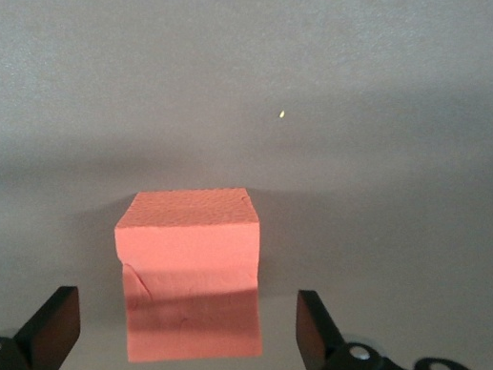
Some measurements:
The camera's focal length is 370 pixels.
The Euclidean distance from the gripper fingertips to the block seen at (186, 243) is 4 cm.
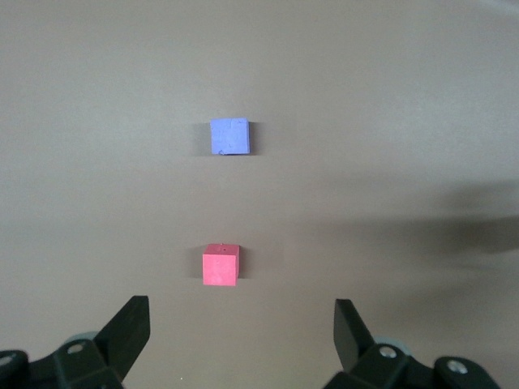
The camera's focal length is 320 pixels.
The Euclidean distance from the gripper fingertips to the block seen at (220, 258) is 41 cm.
